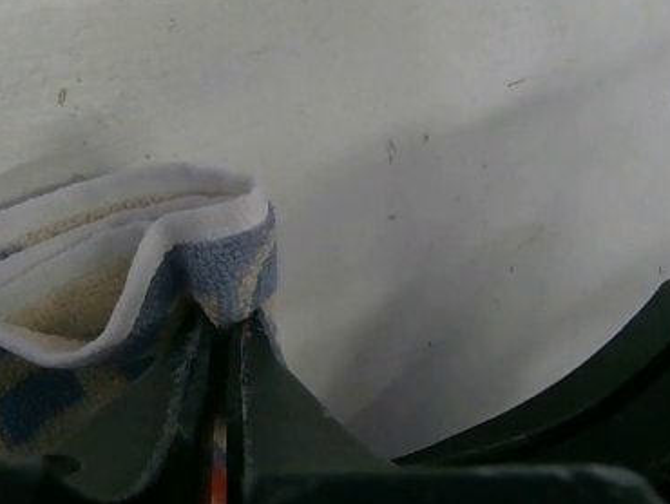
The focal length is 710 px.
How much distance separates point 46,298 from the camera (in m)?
0.14

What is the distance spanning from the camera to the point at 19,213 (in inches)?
5.51

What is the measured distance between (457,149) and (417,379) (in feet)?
0.25

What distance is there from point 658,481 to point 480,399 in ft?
0.39

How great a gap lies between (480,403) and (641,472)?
118 mm

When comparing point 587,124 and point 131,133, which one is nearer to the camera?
point 131,133

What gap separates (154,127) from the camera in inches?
6.33

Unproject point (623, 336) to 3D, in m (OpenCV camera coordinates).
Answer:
(0.069, 0.020, 0.177)

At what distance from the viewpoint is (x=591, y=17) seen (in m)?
0.27

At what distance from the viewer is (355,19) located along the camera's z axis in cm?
19.5

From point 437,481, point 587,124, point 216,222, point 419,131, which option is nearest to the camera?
point 437,481

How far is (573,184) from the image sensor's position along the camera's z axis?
0.28 metres

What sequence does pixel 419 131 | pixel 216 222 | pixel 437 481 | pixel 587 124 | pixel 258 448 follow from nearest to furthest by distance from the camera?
pixel 437 481 < pixel 258 448 < pixel 216 222 < pixel 419 131 < pixel 587 124

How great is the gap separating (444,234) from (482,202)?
2.1cm

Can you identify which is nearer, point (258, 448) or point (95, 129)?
point (258, 448)

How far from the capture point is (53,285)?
0.448 ft

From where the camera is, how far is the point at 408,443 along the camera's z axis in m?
0.24

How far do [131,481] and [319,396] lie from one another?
0.15 metres

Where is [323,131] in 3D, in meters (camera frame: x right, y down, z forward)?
(-0.003, -0.033, 0.194)

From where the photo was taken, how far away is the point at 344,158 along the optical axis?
0.659ft

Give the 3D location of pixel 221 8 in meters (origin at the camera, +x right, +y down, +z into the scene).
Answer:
(-0.028, -0.059, 0.167)

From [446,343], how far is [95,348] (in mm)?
140

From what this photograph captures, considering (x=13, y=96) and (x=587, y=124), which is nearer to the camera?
(x=13, y=96)
